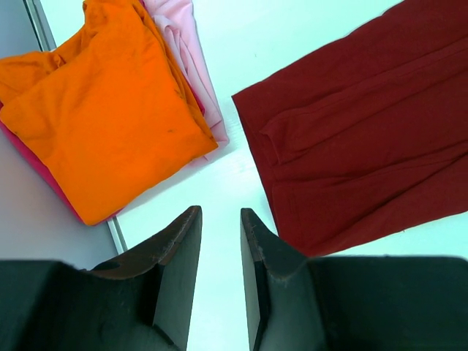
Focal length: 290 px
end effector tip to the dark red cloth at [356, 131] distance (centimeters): 24.0
